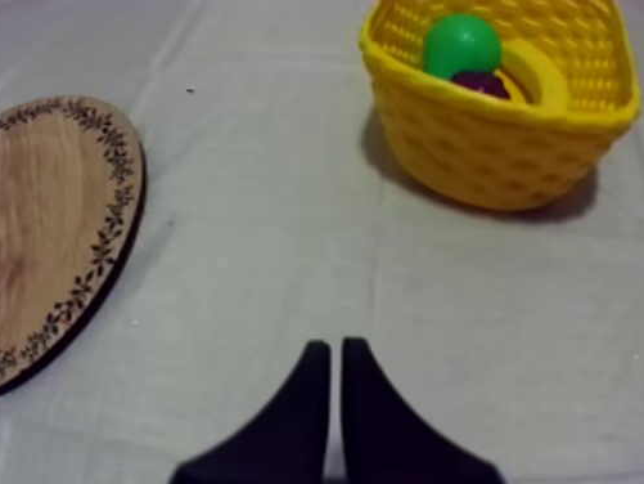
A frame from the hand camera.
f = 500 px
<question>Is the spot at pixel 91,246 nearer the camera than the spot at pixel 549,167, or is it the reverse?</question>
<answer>the spot at pixel 549,167</answer>
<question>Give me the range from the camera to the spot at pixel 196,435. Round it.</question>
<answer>10 in</answer>
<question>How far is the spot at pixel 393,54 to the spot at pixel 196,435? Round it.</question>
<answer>11 in</answer>
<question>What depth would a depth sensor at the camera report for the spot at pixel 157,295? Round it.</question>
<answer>12 in</answer>
